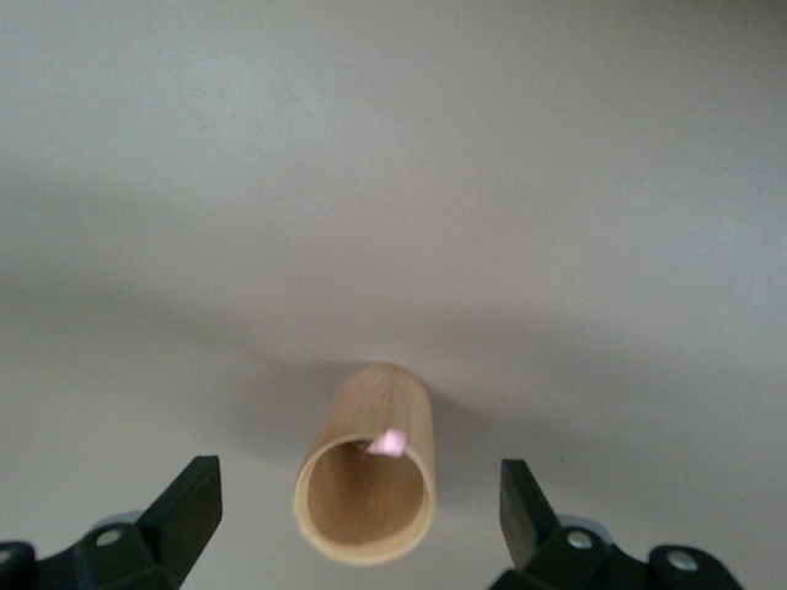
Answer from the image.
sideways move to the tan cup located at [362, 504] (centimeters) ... left 1.1
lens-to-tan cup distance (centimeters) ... 31.4
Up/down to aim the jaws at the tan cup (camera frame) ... down
